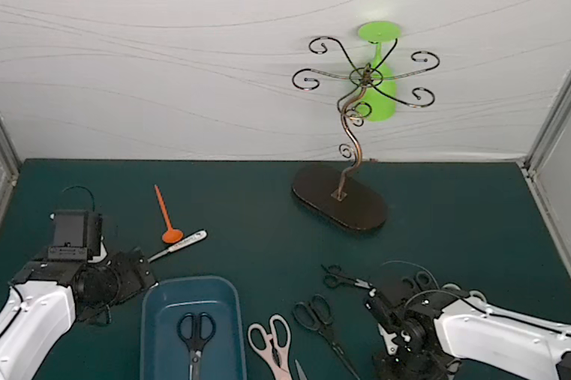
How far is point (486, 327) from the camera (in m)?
0.599
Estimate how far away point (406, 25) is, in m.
1.014
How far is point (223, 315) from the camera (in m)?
0.983
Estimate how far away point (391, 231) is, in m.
1.147
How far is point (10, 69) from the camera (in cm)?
107.7
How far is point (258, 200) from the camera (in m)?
1.170
